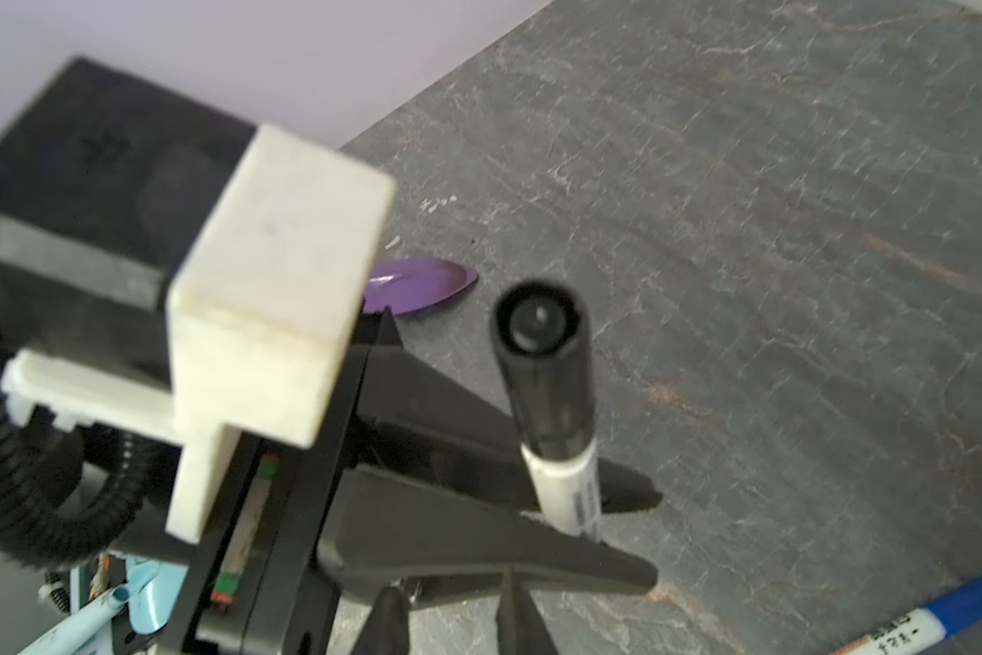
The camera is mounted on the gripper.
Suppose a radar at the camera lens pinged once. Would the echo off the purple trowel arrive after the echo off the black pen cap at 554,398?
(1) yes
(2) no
1
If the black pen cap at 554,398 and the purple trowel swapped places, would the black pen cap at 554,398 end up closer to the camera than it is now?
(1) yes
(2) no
2
